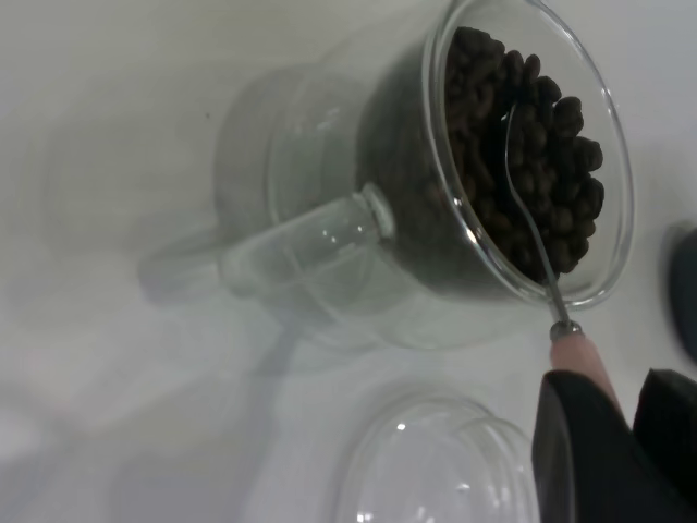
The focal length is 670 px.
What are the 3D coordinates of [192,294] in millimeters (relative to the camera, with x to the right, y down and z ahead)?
(-47, 7, 192)

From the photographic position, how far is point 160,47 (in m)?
0.20

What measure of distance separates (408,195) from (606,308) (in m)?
0.20

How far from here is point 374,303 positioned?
9.28 inches

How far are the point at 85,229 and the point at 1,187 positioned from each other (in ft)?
0.07

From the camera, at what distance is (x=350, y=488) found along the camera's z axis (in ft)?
0.71

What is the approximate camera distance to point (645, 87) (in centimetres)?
40.2

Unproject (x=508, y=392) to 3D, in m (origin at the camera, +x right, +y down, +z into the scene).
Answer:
(0.062, 0.050, 0.273)

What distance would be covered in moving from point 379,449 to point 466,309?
0.07 m

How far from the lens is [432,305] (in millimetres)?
255

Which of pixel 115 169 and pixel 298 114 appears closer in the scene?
pixel 115 169

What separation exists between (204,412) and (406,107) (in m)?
0.10

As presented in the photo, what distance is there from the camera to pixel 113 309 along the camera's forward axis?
17.8 cm

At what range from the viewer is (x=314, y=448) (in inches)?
8.26

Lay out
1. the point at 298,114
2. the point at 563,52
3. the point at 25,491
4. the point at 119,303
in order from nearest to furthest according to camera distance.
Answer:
the point at 25,491 < the point at 119,303 < the point at 563,52 < the point at 298,114

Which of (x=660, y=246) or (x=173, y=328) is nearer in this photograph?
(x=173, y=328)

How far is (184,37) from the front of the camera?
20.7 centimetres
